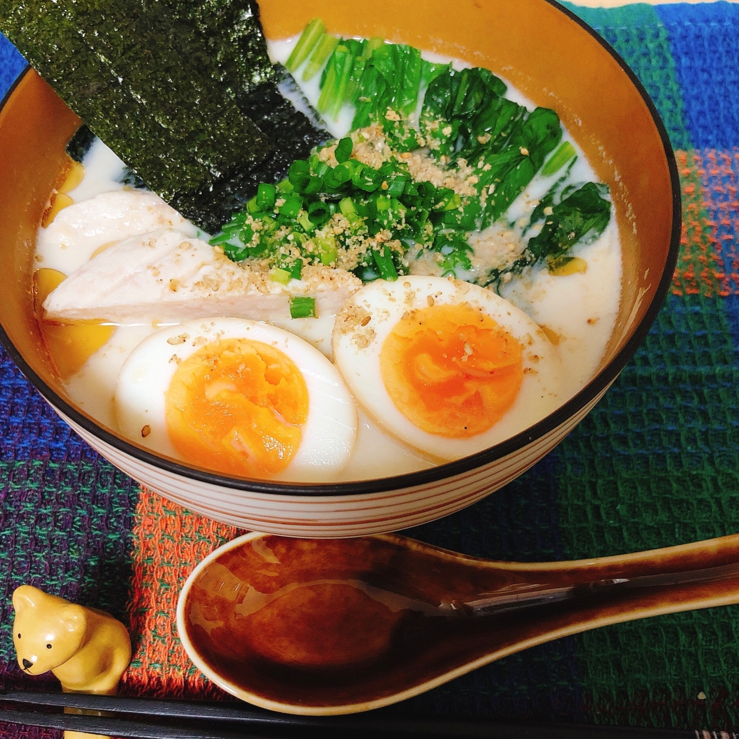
| max dimension of the chicken breast slice located at (185, 284) | 81 millimeters |
| the boiled egg half located at (237, 401) end-to-end length | 63 millimeters |
| farther target (the chicken breast slice located at (185, 284), the black chopstick located at (505, 730)) | the chicken breast slice |
| d(the boiled egg half located at (237, 401), the chicken breast slice located at (185, 284)) | 37 millimeters |
| the black chopstick located at (505, 730) to the brown spoon bowl located at (437, 610) straight line | 35 millimeters |
